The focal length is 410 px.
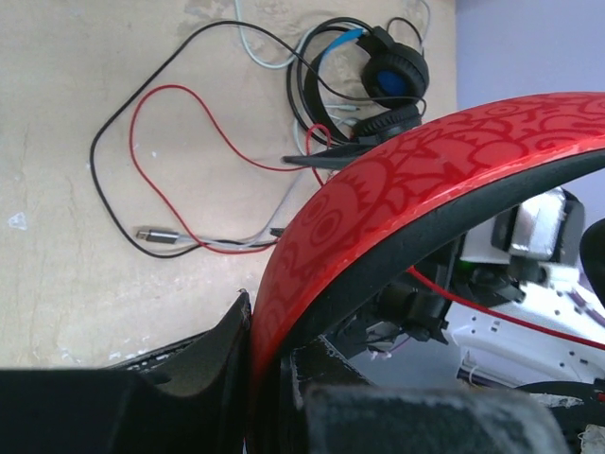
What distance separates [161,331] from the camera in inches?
19.38

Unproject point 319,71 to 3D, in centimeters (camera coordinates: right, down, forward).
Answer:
(2.6, -22.9, 60.0)

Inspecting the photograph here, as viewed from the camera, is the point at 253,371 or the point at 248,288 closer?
the point at 253,371

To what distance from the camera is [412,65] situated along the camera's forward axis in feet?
1.966

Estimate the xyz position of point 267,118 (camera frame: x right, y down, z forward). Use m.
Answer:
(-0.047, -0.147, 0.554)

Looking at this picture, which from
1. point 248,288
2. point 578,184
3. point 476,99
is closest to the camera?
point 248,288

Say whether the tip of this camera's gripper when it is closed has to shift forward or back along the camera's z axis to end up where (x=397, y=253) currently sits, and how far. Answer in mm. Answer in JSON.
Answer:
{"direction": "back", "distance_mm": 63}

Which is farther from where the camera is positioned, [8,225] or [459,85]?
[459,85]

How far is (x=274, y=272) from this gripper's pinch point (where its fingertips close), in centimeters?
4.9

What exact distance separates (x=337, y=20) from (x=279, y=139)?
0.643ft

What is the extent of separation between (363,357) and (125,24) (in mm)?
615

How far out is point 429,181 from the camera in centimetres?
8.1

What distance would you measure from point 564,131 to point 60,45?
1.500ft

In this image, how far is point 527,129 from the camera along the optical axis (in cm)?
8.2

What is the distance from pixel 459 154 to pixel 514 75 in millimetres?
825

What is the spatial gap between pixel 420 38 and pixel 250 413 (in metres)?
0.779

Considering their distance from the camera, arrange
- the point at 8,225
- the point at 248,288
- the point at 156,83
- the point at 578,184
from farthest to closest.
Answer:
the point at 578,184, the point at 248,288, the point at 156,83, the point at 8,225

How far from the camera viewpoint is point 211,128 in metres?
0.504

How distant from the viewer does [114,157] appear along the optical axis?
0.438 meters

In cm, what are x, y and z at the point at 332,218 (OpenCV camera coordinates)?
(0.7, -0.2, 9.1)

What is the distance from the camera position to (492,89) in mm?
804

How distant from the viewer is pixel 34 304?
405mm

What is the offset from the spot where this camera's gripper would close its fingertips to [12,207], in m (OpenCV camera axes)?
(-0.270, -0.045, 0.237)

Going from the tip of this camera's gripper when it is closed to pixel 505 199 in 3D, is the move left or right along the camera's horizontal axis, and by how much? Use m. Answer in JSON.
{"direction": "right", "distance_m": 0.050}

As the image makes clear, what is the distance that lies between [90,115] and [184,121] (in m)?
0.104

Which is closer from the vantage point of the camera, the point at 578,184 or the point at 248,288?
the point at 248,288

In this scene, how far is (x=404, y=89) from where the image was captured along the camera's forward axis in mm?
626
